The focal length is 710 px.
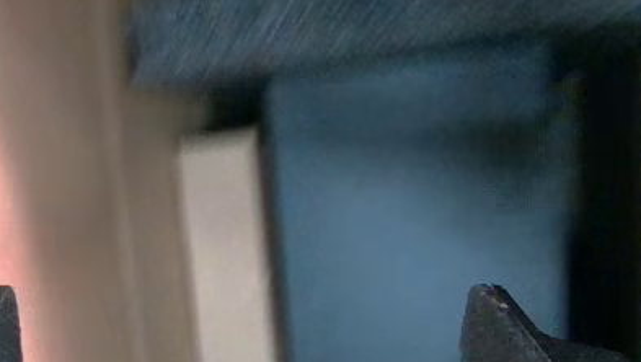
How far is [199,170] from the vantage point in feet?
1.405

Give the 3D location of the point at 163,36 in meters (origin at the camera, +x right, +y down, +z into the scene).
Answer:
(-0.080, -0.073, 0.363)

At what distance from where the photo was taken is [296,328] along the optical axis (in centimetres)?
49.6

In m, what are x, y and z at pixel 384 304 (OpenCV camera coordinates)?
(0.041, 0.083, 0.483)

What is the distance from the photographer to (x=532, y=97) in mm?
461

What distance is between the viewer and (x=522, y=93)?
46.2cm

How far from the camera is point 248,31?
343mm

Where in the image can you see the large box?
[13, 163]

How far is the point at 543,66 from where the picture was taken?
45.6 centimetres

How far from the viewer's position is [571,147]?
46.0 cm

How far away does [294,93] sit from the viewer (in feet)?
1.567
